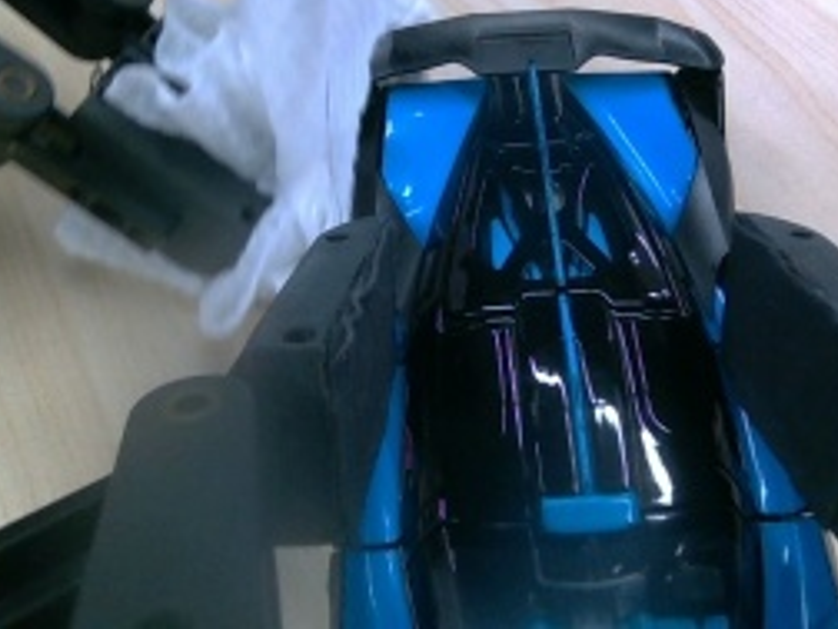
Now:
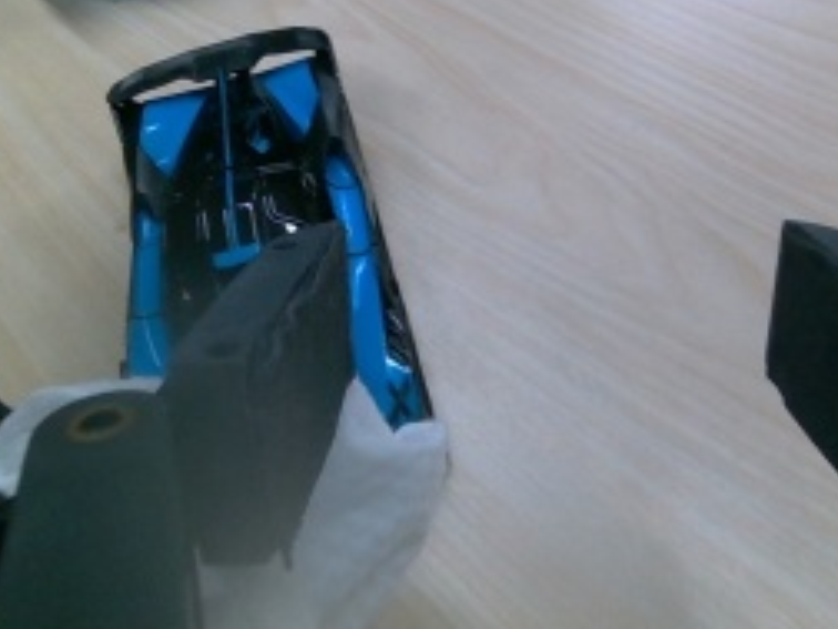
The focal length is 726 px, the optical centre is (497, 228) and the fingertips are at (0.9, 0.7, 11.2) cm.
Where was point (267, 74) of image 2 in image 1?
[582, 80]
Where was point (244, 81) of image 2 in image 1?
[549, 85]
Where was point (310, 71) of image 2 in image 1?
[674, 102]
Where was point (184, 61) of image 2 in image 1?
[459, 32]
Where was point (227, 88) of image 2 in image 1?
[539, 100]
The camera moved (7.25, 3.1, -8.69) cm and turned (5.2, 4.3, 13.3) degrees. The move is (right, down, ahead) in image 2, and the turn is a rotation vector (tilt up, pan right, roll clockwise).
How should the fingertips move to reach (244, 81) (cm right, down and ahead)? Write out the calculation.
In image 1: (549, 85)
Lens distortion: small
Corrected for the turn = (549, 85) rotated by (-5.2, -4.3, -13.3) degrees = (468, 150)
Parallax in x = 468 − 244 = 224 px
Pixels from centre = 468 − 497 = -29 px
Depth = (focal length × move right − pixels from centre × move ahead) ÷ parallax = (726 × 7.25 − (-29) × (-8.69)) ÷ 224 = (5263.5 − 252.01) ÷ 224 = 5011.49 ÷ 224 = 22.4 cm
Right of the camera = (x − centre x) × depth ÷ focal length = (244 − 497) × 22.4 ÷ 726 = -7.8 cm
Down from the camera = (y − centre y) × depth ÷ focal length = (81 − 228) × 22.4 ÷ 726 = -4.5 cm
Offset = (right, down, depth) − fingertips = (-7.8, -4.5, 22.4) − (0.9, 0.7, 11.2) = (-8.7, -5.2, 11.2) cm
If I closed now, would that point be between the fingertips? no
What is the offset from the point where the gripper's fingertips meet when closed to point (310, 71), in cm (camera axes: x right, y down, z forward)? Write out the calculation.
In image 1: (674, 102)
Lens distortion: small
Corrected for the turn = (674, 102) rotated by (-5.2, -4.3, -13.3) degrees = (591, 140)
Parallax in x = 591 − 310 = 281 px
Pixels from centre = 591 − 497 = 94 px
Depth = (focal length × move right − pixels from centre × move ahead) ÷ parallax = (726 × 7.25 − 94 × (-8.69)) ÷ 281 = (5263.5 − (-816.86)) ÷ 281 = 6080.36 ÷ 281 = 21.6 cm
Right of the camera = (x − centre x) × depth ÷ focal length = (310 − 497) × 21.6 ÷ 726 = -5.6 cm
Down from the camera = (y − centre y) × depth ÷ focal length = (71 − 228) × 21.6 ÷ 726 = -4.7 cm
Offset = (right, down, depth) − fingertips = (-5.6, -4.7, 21.6) − (0.9, 0.7, 11.2) = (-6.5, -5.4, 10.4) cm
If I closed now, would that point be between the fingertips? no
